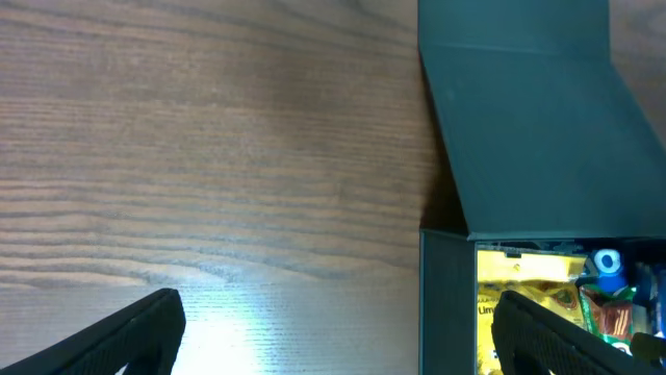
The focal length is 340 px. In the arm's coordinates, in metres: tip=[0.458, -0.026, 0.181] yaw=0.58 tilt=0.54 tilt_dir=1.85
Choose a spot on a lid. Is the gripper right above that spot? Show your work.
Lid: pixel (554, 144)
Where the gripper would land: (294, 240)
Offset right in the picture ≈ 0.198 m
Offset up in the picture ≈ 0.080 m
Picture right, in the arm's axes = (cos(yaw), sin(yaw)) = (cos(0.58), sin(0.58)) = (0.836, 0.548)
Picture up, in the arm's axes = (-sin(yaw), cos(yaw)) = (-0.548, 0.836)
Move = offset right × picture right + offset up × picture up = 0.198 × (0.836, 0.548) + 0.080 × (-0.548, 0.836) = (0.122, 0.175) m
New position = tip + move = (0.458, -0.026) + (0.122, 0.175) = (0.580, 0.149) m
Length of the move = √(0.122² + 0.175²) = 0.213 m
Lined up (within 0.02 m)? 0.213 ≥ 0.02, so no
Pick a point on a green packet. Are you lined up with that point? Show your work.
Green packet: pixel (616, 318)
Where the gripper would land: (294, 240)
Offset right in the picture ≈ 0.222 m
Offset up in the picture ≈ -0.048 m
Picture right, in the arm's axes = (cos(yaw), sin(yaw)) = (cos(0.58), sin(0.58)) = (0.836, 0.548)
Picture up, in the arm's axes = (-sin(yaw), cos(yaw)) = (-0.548, 0.836)
Move = offset right × picture right + offset up × picture up = 0.222 × (0.836, 0.548) + (-0.048) × (-0.548, 0.836) = (0.212, 0.082) m
New position = tip + move = (0.458, -0.026) + (0.212, 0.082) = (0.670, 0.056) m
Length of the move = √(0.212² + 0.082²) = 0.227 m
Lined up (within 0.02 m)? 0.227 ≥ 0.02, so no
